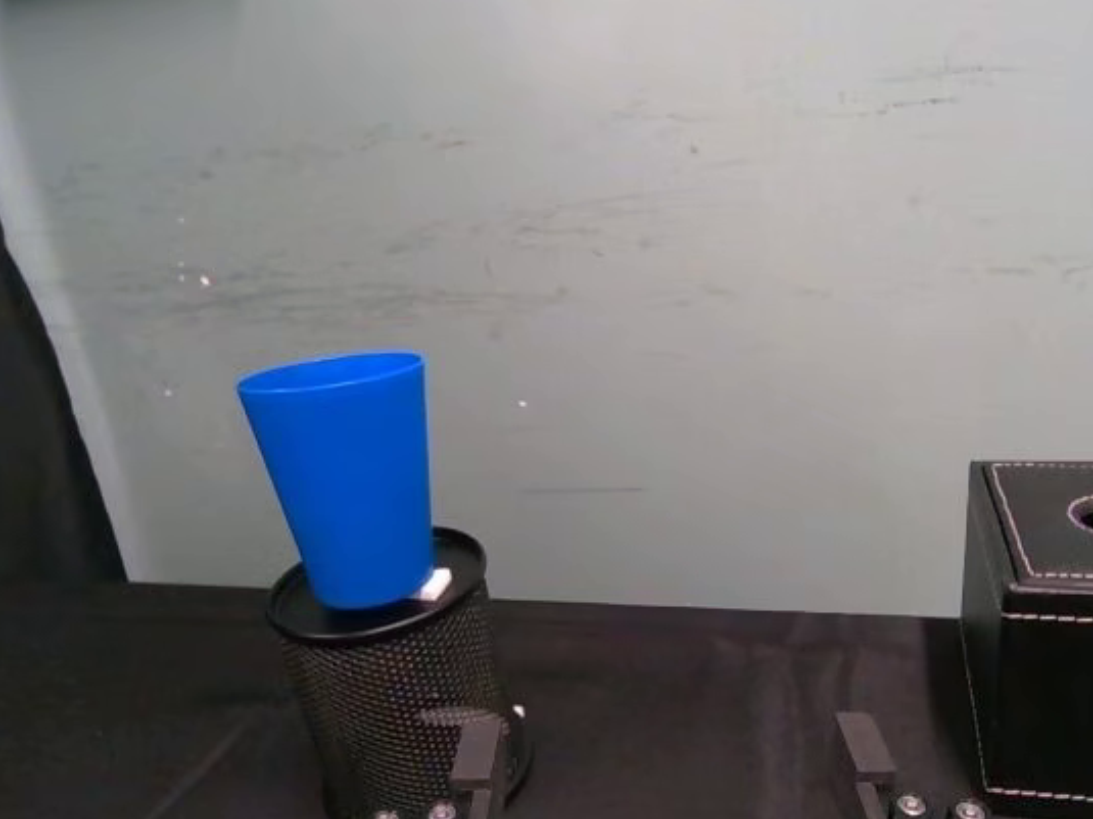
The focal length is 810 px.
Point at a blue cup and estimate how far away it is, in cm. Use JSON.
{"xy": [338, 423], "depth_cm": 24.8}
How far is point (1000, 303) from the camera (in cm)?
63.8
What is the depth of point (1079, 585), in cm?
25.7
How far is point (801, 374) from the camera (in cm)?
69.5
